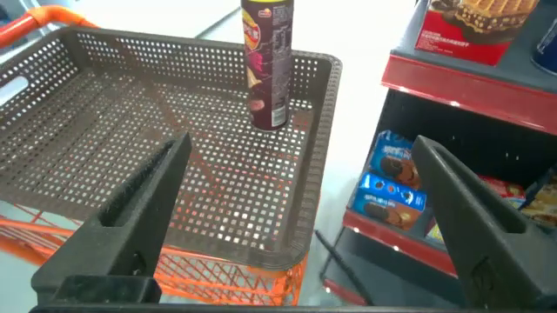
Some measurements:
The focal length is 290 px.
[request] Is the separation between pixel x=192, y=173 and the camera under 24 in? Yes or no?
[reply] yes
